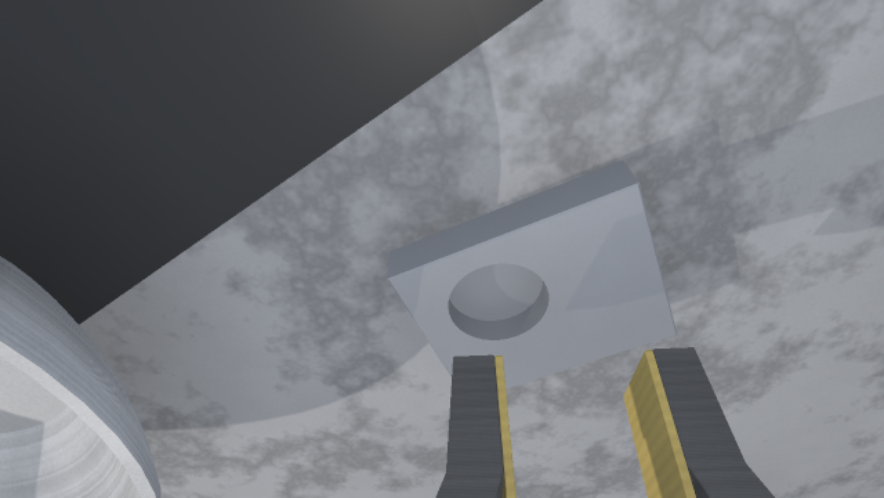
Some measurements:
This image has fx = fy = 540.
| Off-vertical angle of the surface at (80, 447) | 45° |
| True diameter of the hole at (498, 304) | 1.0 inches |
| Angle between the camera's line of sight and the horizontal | 54° |
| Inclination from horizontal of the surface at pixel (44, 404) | 0° |
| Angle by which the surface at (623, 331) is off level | 0° |
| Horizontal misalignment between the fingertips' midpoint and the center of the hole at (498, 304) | 0.6 inches |
